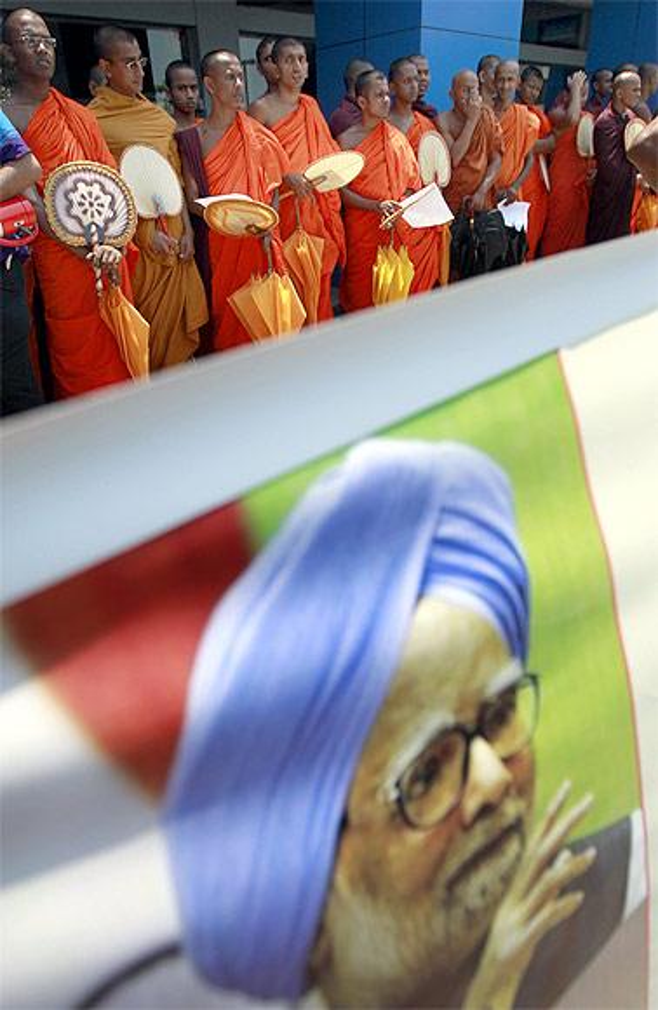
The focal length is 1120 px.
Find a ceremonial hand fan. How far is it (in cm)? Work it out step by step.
Pixel: (89, 208)
Edge pixels: (60, 166), (120, 248)
Span in the image = sqrt((120 - 60)^2 + (248 - 166)^2) = 102 px
Real span ≈ 39.4 cm
Distance from the camera = focal length * real span / span in the image = 1120 * 39.4 / 102 = 432.6 cm
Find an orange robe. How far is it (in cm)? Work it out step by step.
Pixel: (63, 269)
Edge pixels: (53, 87), (84, 390)
Span in the image = sqrt((84 - 53)^2 + (390 - 87)^2) = 305 px
Real span ≈ 126.5 cm
Distance from the camera = focal length * real span / span in the image = 1120 * 126.5 / 305 = 464.5 cm
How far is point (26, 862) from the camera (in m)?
1.464
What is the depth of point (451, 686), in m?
1.683
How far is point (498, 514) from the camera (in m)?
1.731
